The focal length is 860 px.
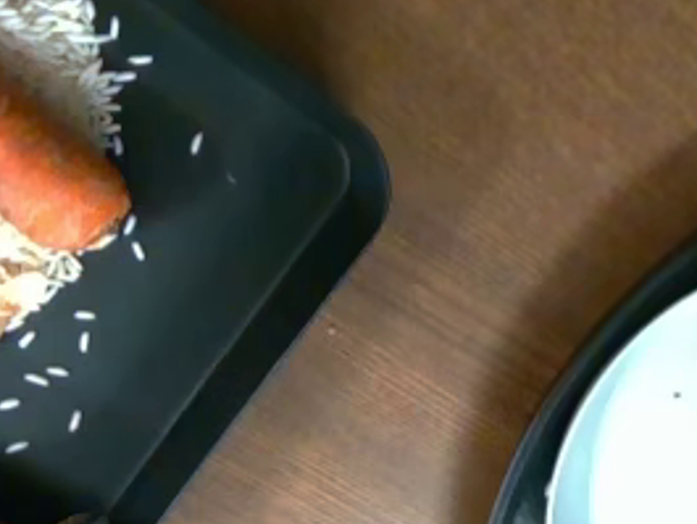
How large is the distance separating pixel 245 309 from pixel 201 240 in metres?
0.027

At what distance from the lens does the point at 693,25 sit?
0.924 ft

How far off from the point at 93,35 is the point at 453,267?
0.432ft

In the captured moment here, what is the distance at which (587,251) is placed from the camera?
298mm

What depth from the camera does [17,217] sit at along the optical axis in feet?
0.838

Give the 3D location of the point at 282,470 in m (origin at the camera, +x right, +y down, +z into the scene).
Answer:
(-0.021, 0.073, 0.312)

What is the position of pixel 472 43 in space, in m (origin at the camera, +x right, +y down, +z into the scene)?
(0.041, -0.073, 0.282)

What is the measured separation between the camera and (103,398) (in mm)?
302

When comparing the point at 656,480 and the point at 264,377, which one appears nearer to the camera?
the point at 264,377

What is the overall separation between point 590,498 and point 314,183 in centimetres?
15.5

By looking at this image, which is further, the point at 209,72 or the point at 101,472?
the point at 101,472

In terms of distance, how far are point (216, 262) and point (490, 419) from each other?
0.111 m

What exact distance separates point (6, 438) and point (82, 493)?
0.030 meters

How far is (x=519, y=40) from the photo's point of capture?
11.08 inches

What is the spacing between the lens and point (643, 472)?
1.024 feet

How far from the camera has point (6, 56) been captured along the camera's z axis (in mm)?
267

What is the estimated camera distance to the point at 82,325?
296 millimetres

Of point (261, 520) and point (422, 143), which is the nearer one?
point (422, 143)

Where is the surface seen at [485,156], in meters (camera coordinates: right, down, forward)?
(0.047, -0.036, 0.290)

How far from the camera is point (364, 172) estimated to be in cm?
28.4

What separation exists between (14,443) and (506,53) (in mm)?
203
